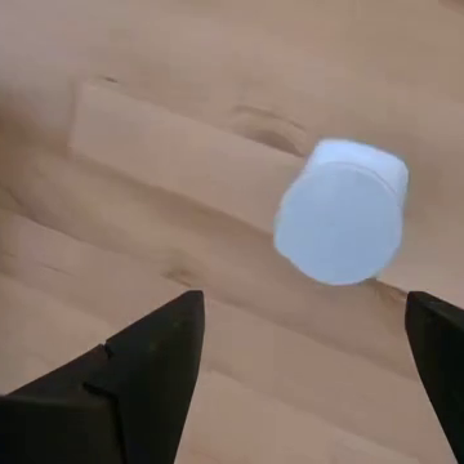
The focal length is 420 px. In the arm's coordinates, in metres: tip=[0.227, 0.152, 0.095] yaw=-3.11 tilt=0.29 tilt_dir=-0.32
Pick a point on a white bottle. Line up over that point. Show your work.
White bottle: at (342, 212)
Going straight down, the gripper lands at: (326, 272)
Gap right in the image ≈ 0.005 m
Gap up in the image ≈ 0.020 m
Image right, in the arm's axes = (cos(yaw), sin(yaw)) = (cos(-3.11), sin(-3.11)) = (-1.000, -0.032)
Image up, in the arm's axes = (-sin(yaw), cos(yaw)) = (0.032, -1.000)
Move = gap right × image right + gap up × image up = 0.005 × (-1.000, -0.032) + 0.020 × (0.032, -1.000) = (-0.004, -0.020) m
Goal = tip + move = (0.227, 0.152) + (-0.004, -0.020) = (0.223, 0.132) m
Length of the move = √((-0.004)² + (-0.020)²) = 0.02040 m
Lined up to begin with (within 0.02 m)? 0.02040 ≥ 0.02, so no
